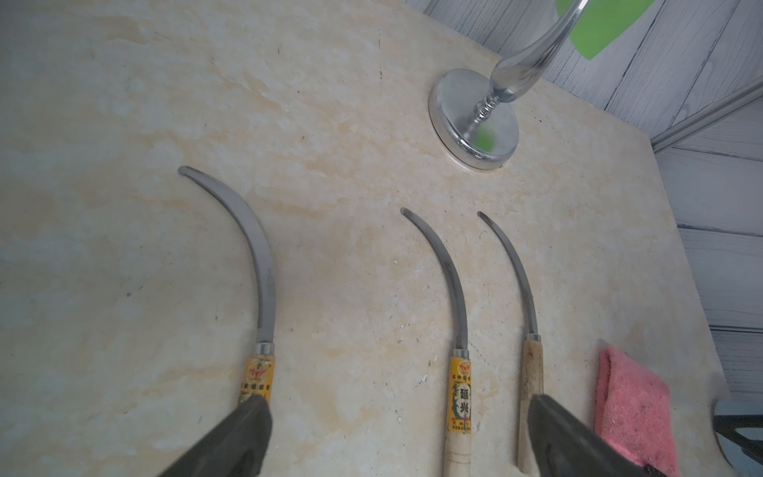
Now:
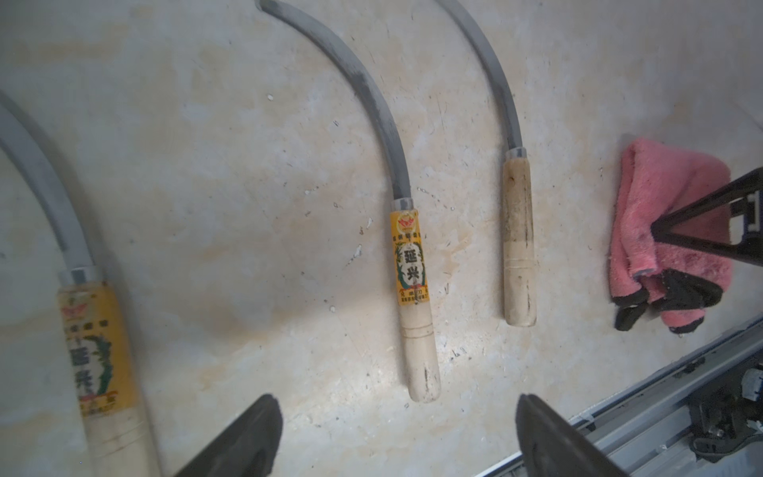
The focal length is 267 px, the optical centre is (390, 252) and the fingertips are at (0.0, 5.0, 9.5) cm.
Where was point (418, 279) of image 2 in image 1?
[467, 413]
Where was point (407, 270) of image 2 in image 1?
[461, 404]
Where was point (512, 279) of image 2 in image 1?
[527, 432]
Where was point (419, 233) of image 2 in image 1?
[470, 378]
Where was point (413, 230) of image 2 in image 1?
[468, 375]
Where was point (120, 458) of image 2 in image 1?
out of view
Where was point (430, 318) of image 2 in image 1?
[470, 449]
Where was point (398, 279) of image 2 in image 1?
[452, 409]
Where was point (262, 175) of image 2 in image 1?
[379, 307]
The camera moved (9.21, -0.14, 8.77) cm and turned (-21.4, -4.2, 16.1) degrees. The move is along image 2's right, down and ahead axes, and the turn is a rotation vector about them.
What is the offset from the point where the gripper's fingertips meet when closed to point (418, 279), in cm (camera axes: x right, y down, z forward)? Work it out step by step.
In image 1: (467, 413)
Lens distortion: small
Without the rotation = (467, 413) rotated by (21.4, 4.2, -16.1) degrees = (503, 275)
Parallax in x = 503 - 418 = 85 px
Pixels from centre = 503 - 390 = 113 px
Depth = (focal length * move right - pixels from centre * move ahead) / parallax = (267 * 9.21 - 113 * 8.77) / 85 = (2459.07 - 991.01) / 85 = 1468.06 / 85 = 17.3 cm
Right of the camera: about 1.8 cm
Down from the camera: about 1.6 cm
Offset = (right, down, depth) - fingertips = (1.8, 1.6, 17.3) - (0.0, 5.0, 9.5) = (1.8, -3.4, 7.8) cm
If I closed now, would that point be between the fingertips? no
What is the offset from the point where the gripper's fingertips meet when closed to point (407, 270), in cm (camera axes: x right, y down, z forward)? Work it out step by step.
In image 1: (461, 404)
Lens distortion: small
Without the rotation = (461, 404) rotated by (21.4, 4.2, -16.1) degrees = (496, 269)
Parallax in x = 496 - 407 = 89 px
Pixels from centre = 496 - 390 = 106 px
Depth = (focal length * move right - pixels from centre * move ahead) / parallax = (267 * 9.21 - 106 * 8.77) / 89 = (2459.07 - 929.62) / 89 = 1529.45 / 89 = 17.2 cm
Right of the camera = (x - centre x) * depth / focal length = (407 - 390) * 17.2 / 267 = 1.1 cm
Down from the camera = (y - centre y) * depth / focal length = (270 - 252) * 17.2 / 267 = 1.2 cm
Offset = (right, down, depth) - fingertips = (1.1, 1.2, 17.2) - (0.0, 5.0, 9.5) = (1.1, -3.8, 7.7) cm
If I closed now, would that point be between the fingertips? no
